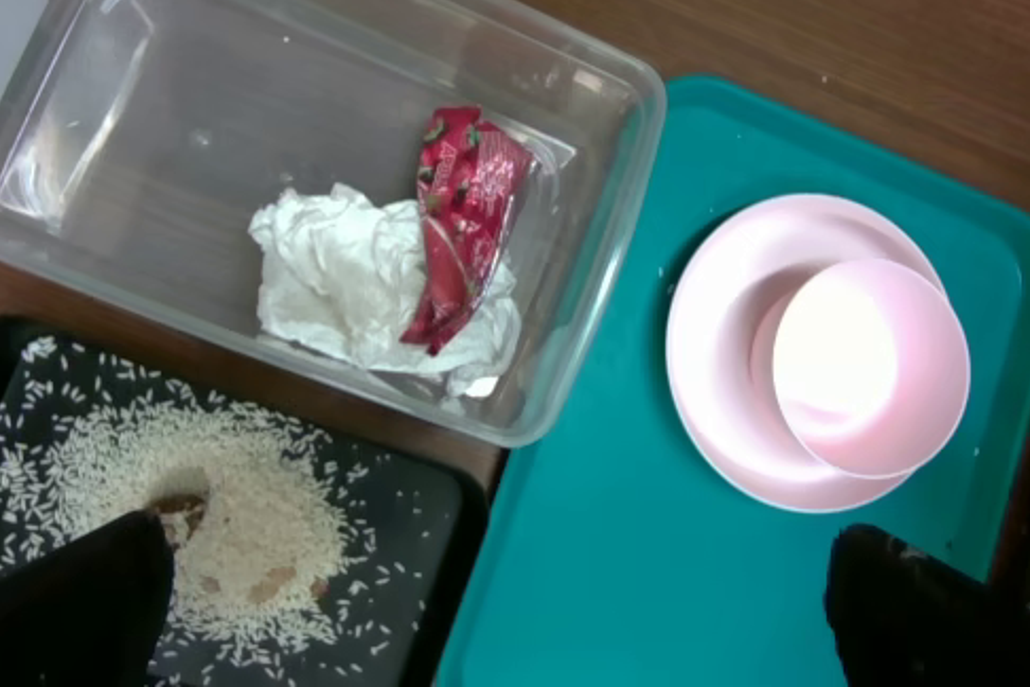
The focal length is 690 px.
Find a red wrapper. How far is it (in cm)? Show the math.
Position in the image: (473, 160)
Edges: (410, 343), (488, 123)
Apparent span = √((488 - 410)² + (343 - 123)²) = 233 px
Real span ≈ 12.2 cm
Distance from the camera = focal length × real span / apparent span = 690 × 12.2 / 233 = 36.1 cm
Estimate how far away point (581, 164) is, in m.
0.402
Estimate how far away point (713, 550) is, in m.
0.406
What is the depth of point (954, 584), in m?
0.073
